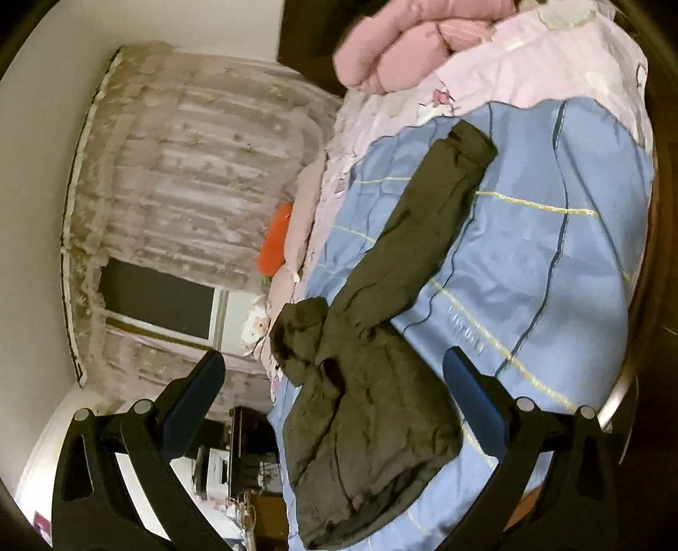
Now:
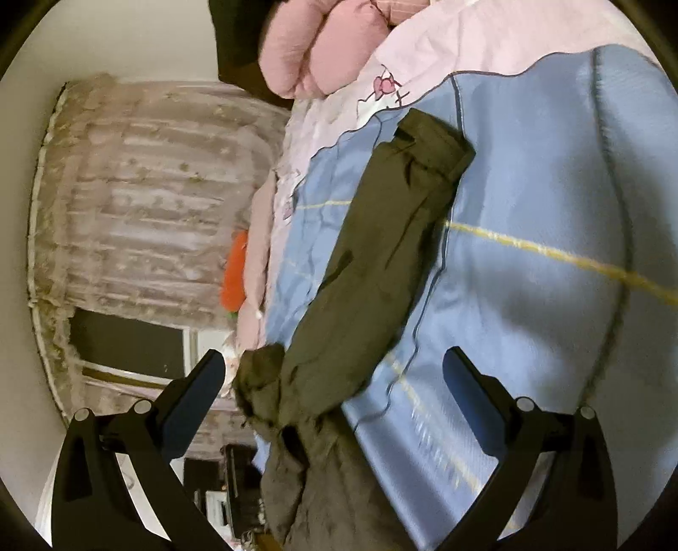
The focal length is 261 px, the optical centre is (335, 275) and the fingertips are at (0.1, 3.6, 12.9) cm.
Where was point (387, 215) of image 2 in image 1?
[440, 184]
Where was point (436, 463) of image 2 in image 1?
[467, 338]
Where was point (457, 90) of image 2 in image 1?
[492, 113]
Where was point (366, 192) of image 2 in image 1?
[425, 170]
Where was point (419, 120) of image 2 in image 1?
[466, 128]
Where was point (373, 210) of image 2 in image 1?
[430, 181]
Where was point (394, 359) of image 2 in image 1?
[435, 281]
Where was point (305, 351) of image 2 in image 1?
[366, 278]
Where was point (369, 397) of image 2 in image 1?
[414, 311]
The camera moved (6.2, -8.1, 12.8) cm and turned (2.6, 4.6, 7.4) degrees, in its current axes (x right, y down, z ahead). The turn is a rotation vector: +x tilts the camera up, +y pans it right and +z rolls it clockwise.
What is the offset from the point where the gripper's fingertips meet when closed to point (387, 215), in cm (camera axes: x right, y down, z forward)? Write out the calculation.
Match in image 1: (440, 184)
Lens distortion: too large to triangulate
Estimated depth ≈ 24.8 cm
Right of the camera ≈ 5.1 cm
Down from the camera ≈ -5.8 cm
From the fingertips = (right, down, depth) - fingertips = (5.1, -5.8, 24.8) - (0.1, 3.6, 12.9) = (5.0, -9.4, 11.9) cm
Is that point where the fingertips would close? no
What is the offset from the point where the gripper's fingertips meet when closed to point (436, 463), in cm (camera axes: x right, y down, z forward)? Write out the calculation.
Match in image 1: (467, 338)
Lens distortion: too large to triangulate
Estimated depth ≈ 15.6 cm
Right of the camera ≈ 8.1 cm
Down from the camera ≈ 15.1 cm
From the fingertips = (right, down, depth) - fingertips = (8.1, 15.1, 15.6) - (0.1, 3.6, 12.9) = (8.0, 11.5, 2.7) cm
Is that point where the fingertips would close? no
